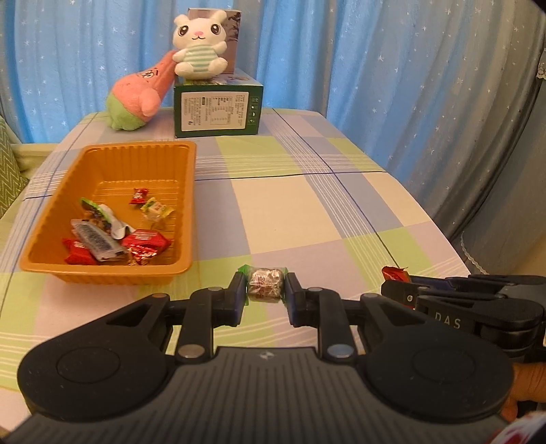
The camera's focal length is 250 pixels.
Where in the image can you see a red packet? -> (x=394, y=273)
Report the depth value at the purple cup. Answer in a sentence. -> I can't spot any purple cup.
How distant is the pink plush at (x=140, y=96) from the surface at (x=308, y=300)? Answer in a sentence. -> From the surface at (x=308, y=300) to the pink plush at (x=140, y=96) it is 60.5 centimetres.
So how much further back is the surface at (x=448, y=220) than the surface at (x=442, y=292), then? Answer in a sentence. -> Along the optical axis, the surface at (x=448, y=220) is offset behind the surface at (x=442, y=292) by 107.0 centimetres.
The surface at (x=164, y=38) or the surface at (x=336, y=109): which one is nearer the camera? Answer in a sentence. -> Of the surface at (x=164, y=38) and the surface at (x=336, y=109), the shallower in depth is the surface at (x=164, y=38).
Give me the range from the camera to the white bunny plush. Answer in a sentence. -> The distance from the camera to the white bunny plush comes out to 46.2 centimetres.
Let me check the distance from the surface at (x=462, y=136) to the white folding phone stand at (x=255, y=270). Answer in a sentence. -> This photo doesn't show any white folding phone stand.
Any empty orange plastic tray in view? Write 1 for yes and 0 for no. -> 0
Is the surface at (x=257, y=292) further away from the camera than the green box? Write 1 for yes and 0 for no. -> 0
